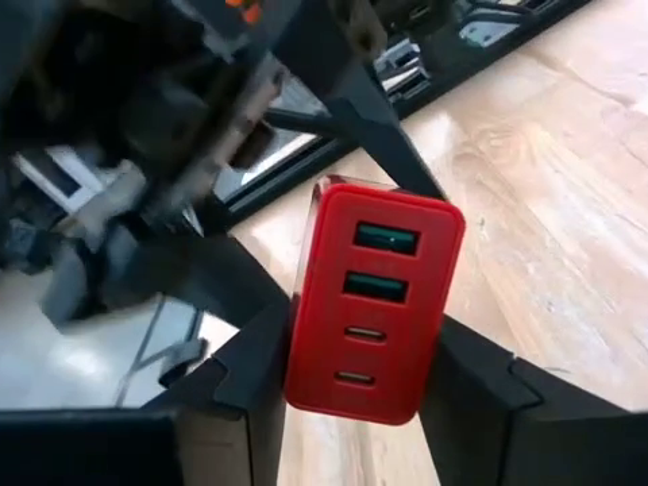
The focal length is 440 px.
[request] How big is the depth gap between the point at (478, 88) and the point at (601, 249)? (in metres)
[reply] Roughly 0.224 m.
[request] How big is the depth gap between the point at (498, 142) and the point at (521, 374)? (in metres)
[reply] Roughly 0.313 m.
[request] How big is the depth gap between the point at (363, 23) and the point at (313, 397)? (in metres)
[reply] Roughly 0.053 m.
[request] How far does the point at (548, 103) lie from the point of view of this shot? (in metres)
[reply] Roughly 0.380 m.
